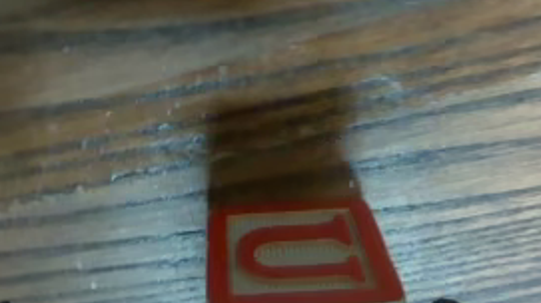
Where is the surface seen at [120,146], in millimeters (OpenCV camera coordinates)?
(-28, -1, 117)

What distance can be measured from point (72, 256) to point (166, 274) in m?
0.02

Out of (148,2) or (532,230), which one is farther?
(532,230)

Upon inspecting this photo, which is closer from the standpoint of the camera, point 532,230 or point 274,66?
point 274,66

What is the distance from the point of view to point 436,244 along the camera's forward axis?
0.13 meters

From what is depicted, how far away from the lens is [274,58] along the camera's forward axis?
0.11 metres

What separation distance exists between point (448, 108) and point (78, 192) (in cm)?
6.9

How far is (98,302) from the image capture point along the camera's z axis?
0.433 feet

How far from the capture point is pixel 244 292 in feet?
0.33

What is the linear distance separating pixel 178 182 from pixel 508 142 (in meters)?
0.06

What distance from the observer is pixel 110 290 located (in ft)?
0.43

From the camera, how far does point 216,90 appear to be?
0.374 ft

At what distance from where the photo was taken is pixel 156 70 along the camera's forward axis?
0.11 m

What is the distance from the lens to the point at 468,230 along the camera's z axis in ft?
0.43

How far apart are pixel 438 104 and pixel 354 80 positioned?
0.02m

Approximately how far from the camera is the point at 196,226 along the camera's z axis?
0.13 metres

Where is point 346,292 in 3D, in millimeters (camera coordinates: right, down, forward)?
(11, 21, 102)

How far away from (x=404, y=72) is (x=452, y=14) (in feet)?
0.04

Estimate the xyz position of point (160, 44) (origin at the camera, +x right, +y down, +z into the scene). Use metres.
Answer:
(-0.019, -0.018, 0.109)

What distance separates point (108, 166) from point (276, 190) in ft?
0.10
